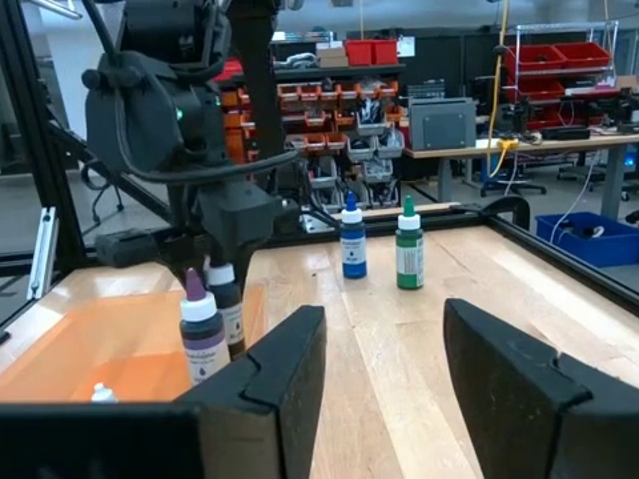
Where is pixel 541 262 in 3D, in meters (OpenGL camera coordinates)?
(0.316, -0.033, -0.590)

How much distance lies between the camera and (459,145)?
7.333 feet

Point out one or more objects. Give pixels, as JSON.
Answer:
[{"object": "purple bottle", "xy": [197, 337]}]

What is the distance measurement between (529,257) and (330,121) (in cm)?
174.2

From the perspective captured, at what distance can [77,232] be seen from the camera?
72.3cm

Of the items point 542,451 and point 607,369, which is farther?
point 607,369

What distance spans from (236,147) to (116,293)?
185.9cm

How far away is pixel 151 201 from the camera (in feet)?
2.274

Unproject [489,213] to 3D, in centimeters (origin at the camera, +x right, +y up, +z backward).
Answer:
(30.8, 4.7, -75.8)

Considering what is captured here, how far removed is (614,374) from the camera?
0.350 m

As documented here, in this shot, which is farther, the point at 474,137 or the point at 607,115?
the point at 607,115

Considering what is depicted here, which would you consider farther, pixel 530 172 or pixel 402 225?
pixel 530 172

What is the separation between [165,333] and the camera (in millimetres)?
447

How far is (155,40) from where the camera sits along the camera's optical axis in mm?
324

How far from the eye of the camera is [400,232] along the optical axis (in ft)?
1.733

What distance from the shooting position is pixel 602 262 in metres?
2.356

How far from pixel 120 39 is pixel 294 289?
0.355 metres

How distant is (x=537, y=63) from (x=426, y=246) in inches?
142.68
